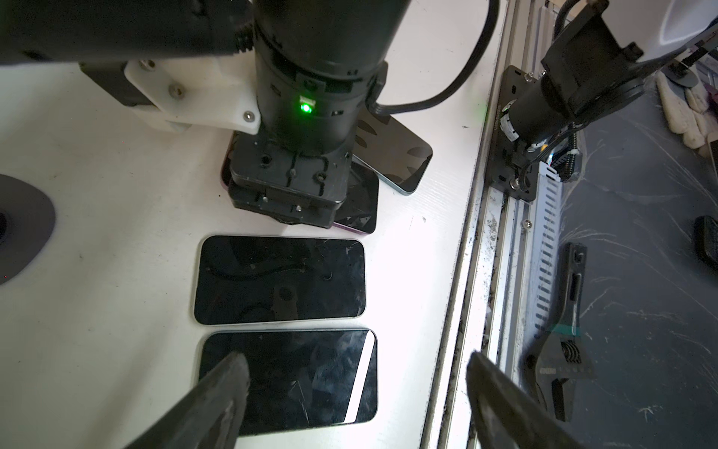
How should I move, left or right, to get my gripper in line with the dark phone at pixel (295, 384)?
A. left
B. right
=> A
What about the rail, within 0.5 meters of the jaw tips?
A. Yes
B. No
=> A
Do you know how far the fingertips are from the white-edged phone at pixel (279, 280)?
A. 0.148 meters
B. 0.041 meters
C. 0.078 meters
D. 0.021 meters
=> A
How far are the fingers' ends from the purple-cased phone at pixel (359, 206)?
A. 0.403 meters
B. 0.183 meters
=> B
Is the teal-edged phone at pixel (402, 159) on the gripper's right or left side?
A. right
B. left
=> A
